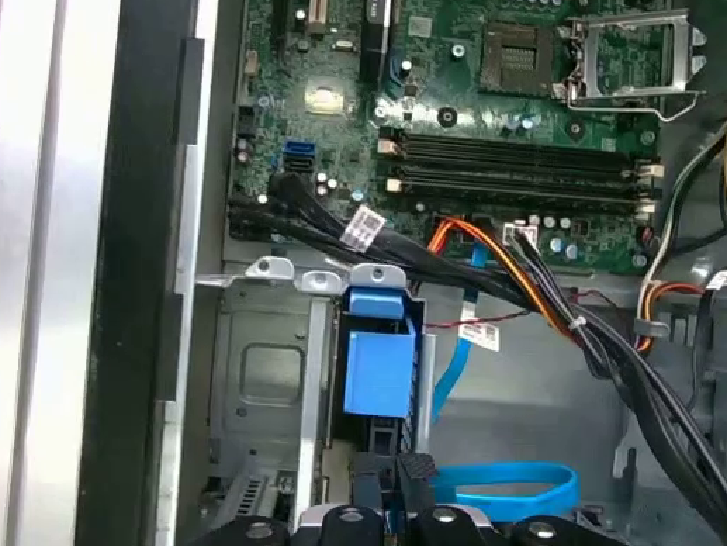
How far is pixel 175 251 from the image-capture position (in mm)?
173

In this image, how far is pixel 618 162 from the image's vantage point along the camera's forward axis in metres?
0.320

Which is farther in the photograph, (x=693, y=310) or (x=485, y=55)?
(x=485, y=55)

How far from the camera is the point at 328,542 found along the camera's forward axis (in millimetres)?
103

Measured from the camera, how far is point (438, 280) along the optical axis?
274mm

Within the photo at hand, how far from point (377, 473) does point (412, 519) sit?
0.035 meters

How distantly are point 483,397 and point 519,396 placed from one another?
2.3 centimetres

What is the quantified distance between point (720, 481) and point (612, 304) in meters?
0.130

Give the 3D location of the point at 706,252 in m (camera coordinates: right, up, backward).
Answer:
(0.210, 0.013, -0.344)

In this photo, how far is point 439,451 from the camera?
35.2cm

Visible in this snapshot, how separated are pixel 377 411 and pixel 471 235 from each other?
0.137m

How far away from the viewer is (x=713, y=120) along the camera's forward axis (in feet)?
1.029

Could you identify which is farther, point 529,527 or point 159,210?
point 159,210

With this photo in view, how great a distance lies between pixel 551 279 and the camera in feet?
0.911

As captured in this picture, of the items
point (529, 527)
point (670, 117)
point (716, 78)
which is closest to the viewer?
point (529, 527)

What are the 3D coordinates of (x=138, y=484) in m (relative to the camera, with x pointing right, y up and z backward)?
(-0.069, -0.065, -0.169)

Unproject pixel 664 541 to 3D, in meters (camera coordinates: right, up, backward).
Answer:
(0.166, -0.148, -0.310)

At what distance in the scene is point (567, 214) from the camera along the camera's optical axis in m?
0.317

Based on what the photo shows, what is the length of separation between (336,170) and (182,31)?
0.550ft

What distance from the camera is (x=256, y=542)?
0.102m

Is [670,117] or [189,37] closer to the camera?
[189,37]

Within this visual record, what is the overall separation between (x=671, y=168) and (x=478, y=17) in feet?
0.492

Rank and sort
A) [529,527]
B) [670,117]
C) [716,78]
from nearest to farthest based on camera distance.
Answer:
[529,527] → [716,78] → [670,117]
